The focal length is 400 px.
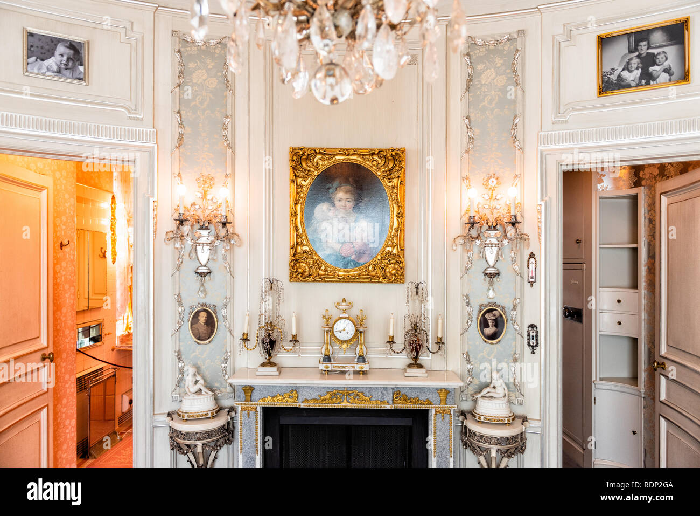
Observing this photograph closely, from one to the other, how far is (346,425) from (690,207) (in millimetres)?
2887

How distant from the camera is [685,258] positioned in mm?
2904

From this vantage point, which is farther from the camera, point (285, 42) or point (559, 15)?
point (559, 15)

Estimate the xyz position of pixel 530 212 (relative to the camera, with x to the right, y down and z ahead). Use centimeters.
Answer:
(133, -33, 297)

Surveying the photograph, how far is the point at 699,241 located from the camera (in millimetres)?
2768

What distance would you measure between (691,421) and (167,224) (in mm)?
4019

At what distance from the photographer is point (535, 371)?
295 cm

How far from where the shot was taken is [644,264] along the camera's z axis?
344cm

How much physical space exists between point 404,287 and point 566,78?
1.90 m

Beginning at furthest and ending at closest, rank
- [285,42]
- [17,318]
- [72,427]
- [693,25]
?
[72,427] → [17,318] → [693,25] → [285,42]

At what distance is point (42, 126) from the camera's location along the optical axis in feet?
8.74

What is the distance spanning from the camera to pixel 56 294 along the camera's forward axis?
3.65 m

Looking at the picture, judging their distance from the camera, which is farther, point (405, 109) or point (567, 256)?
point (567, 256)

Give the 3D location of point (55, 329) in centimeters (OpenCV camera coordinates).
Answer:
(-266, 64, 363)

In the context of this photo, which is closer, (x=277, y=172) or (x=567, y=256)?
(x=277, y=172)

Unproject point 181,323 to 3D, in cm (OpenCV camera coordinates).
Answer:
(-127, 49, 302)

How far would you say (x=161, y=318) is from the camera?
3.00 m

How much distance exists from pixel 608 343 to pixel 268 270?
10.6 feet

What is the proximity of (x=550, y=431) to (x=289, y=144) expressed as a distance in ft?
9.41

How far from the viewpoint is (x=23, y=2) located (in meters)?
2.65

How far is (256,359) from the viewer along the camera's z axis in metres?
3.06

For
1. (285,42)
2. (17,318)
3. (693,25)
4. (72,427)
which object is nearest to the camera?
(285,42)

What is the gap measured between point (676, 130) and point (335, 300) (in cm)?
255
